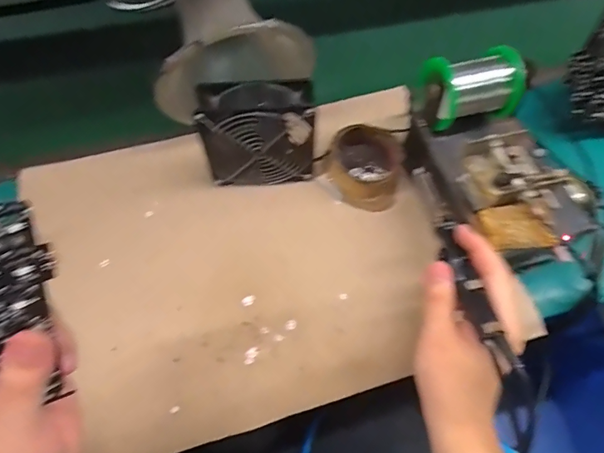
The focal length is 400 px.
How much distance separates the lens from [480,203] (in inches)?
15.09

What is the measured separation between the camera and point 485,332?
29.1 centimetres

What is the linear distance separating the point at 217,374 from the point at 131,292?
0.124m

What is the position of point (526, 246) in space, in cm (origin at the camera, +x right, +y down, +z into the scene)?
(20.1, 1.8, 36.3)

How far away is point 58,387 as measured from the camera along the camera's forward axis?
244 mm

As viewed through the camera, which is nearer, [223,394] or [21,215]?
[21,215]

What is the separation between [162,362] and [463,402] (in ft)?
0.865

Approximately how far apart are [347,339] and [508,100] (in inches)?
11.25

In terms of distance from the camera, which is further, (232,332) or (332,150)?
(332,150)

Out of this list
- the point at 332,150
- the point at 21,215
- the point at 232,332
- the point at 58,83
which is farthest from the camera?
the point at 58,83

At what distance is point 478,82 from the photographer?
0.390 meters

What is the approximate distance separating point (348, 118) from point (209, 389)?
0.362 metres

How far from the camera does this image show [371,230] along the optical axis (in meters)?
0.474

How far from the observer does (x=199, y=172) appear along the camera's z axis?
0.474 m

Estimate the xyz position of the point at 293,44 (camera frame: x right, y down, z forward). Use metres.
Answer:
(-0.008, -0.183, 0.405)

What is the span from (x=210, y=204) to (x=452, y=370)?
0.304m

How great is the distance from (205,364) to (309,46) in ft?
1.099

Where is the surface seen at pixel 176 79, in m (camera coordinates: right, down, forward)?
(-0.124, -0.145, 0.399)

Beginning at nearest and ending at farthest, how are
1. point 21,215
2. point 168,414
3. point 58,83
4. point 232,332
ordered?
point 21,215
point 168,414
point 232,332
point 58,83

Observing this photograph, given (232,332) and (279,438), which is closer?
(232,332)

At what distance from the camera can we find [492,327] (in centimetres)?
28.9

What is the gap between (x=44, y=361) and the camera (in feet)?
0.714

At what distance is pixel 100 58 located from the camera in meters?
0.758
